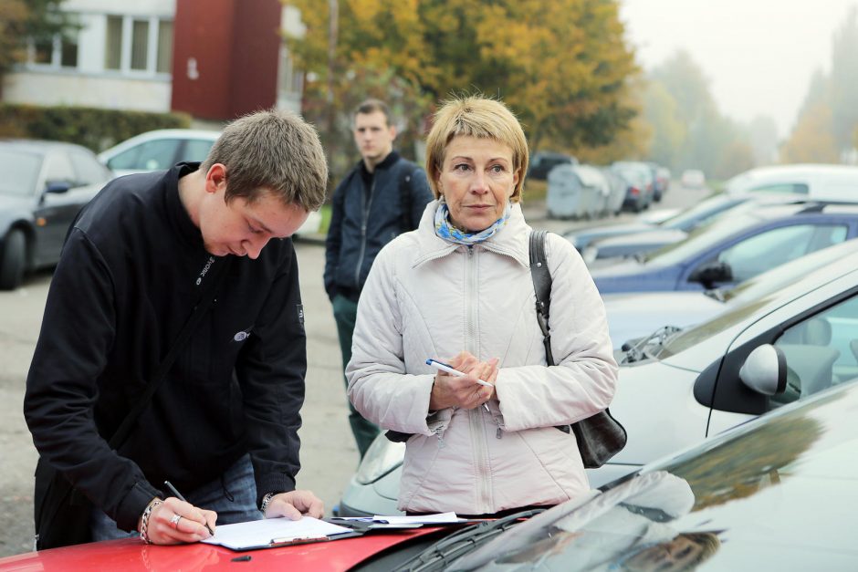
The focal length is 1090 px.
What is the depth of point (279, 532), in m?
2.46
